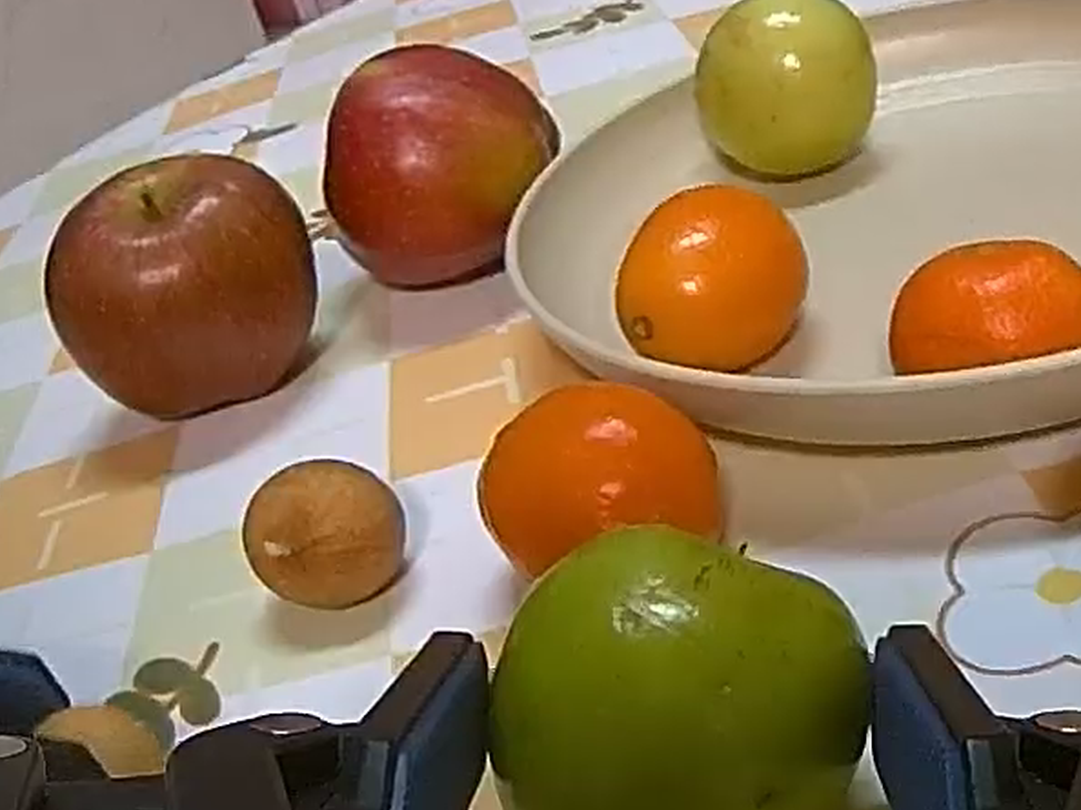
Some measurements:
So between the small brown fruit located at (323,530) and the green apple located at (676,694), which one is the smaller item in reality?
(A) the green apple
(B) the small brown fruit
B
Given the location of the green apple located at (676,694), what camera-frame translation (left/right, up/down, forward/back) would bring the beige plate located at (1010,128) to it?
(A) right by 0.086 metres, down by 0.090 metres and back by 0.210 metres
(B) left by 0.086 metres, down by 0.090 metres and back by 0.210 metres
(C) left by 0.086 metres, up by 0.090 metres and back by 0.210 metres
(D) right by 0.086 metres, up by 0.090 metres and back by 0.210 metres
B
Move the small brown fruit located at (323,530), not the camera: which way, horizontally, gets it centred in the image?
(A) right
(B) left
A
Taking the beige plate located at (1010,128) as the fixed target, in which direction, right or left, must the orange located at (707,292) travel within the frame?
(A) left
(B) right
B
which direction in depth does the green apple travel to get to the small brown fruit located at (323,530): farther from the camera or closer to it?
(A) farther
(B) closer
A
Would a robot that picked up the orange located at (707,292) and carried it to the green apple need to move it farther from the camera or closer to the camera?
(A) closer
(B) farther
A
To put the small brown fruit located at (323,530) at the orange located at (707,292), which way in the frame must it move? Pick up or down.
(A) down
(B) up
B
